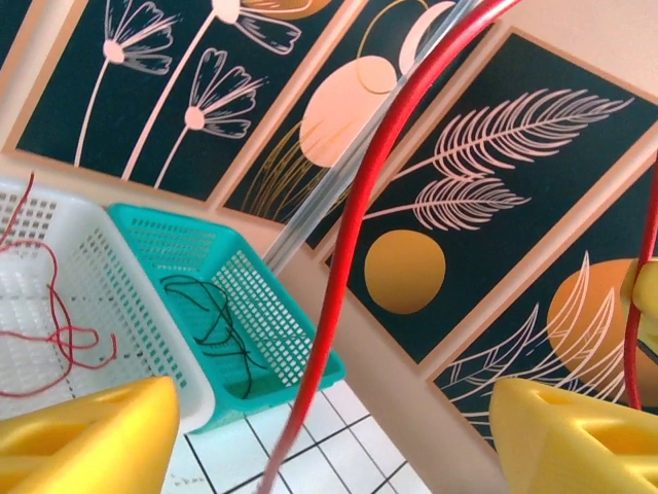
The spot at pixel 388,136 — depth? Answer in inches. 4 inches.
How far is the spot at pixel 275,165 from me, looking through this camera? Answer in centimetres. 81 centimetres.
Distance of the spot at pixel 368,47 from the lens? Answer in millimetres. 748 millimetres.
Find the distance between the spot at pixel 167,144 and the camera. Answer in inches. 25 inches.
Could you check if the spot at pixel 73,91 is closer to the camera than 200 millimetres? No.
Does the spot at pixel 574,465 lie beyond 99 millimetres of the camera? No.
